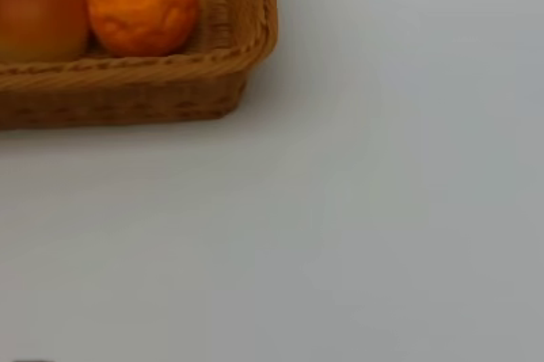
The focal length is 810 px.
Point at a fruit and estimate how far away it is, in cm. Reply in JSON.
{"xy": [144, 8], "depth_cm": 51.4}
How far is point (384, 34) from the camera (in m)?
0.591
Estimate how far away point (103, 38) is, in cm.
52.9
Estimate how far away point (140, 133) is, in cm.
52.5
